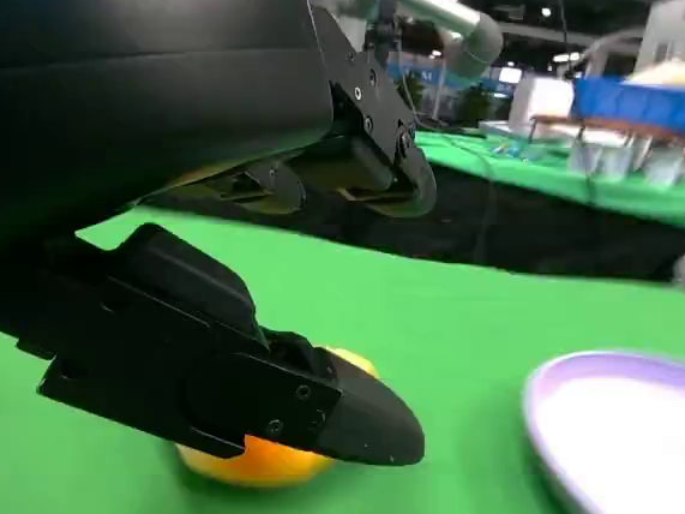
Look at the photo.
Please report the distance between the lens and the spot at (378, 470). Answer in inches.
approximately 9 in
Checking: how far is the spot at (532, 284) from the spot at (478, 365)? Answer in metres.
approximately 0.22 m
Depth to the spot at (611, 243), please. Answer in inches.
approximately 34 in
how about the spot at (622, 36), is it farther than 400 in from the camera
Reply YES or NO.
NO
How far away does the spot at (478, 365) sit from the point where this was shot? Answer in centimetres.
approximately 33 cm
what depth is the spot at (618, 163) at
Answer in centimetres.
approximately 86 cm
